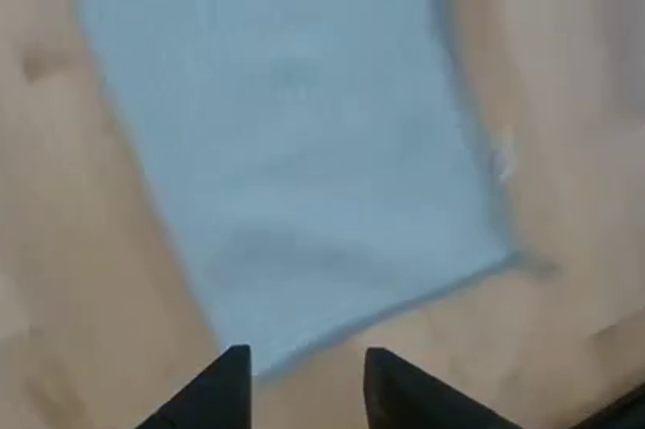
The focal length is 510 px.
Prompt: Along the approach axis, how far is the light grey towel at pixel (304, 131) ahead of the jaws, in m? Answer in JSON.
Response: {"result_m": 0.162}

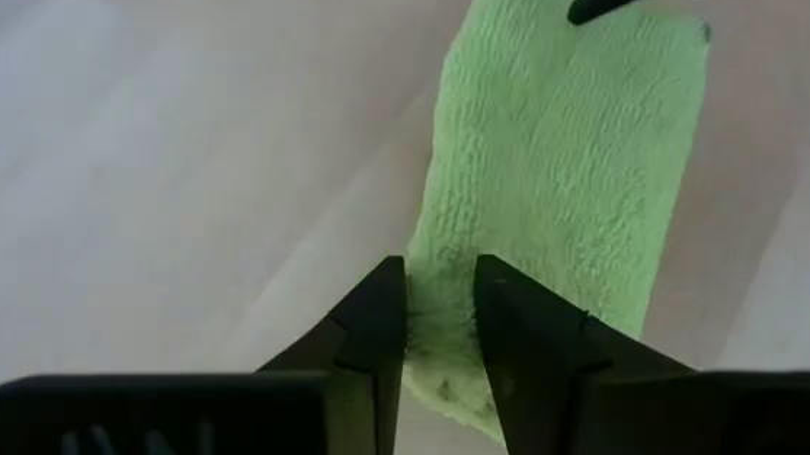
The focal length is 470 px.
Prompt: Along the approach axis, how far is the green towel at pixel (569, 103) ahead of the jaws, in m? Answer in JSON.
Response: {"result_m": 0.048}

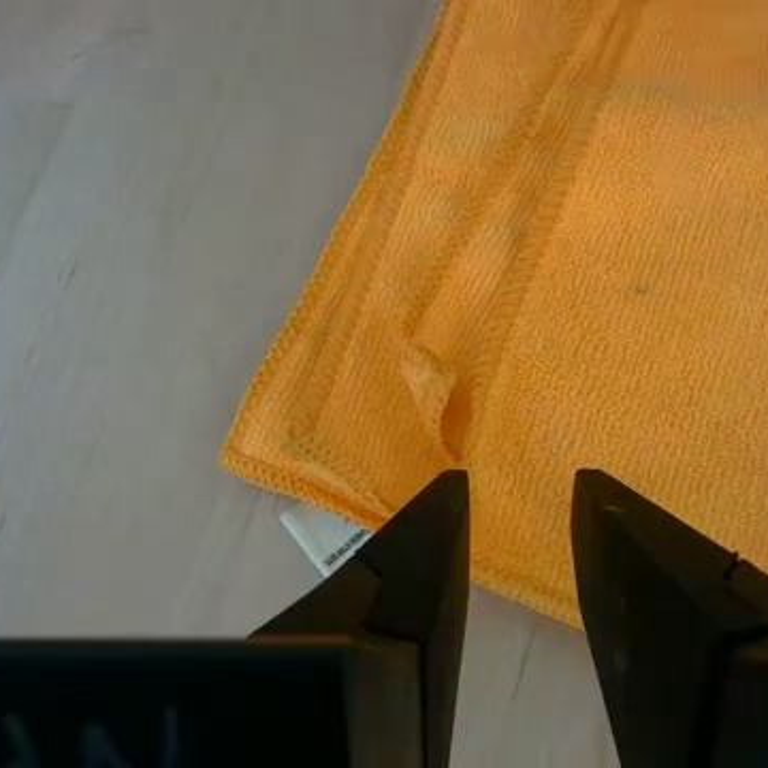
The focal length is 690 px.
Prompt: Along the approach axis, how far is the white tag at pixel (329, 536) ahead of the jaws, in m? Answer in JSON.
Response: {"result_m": 0.054}

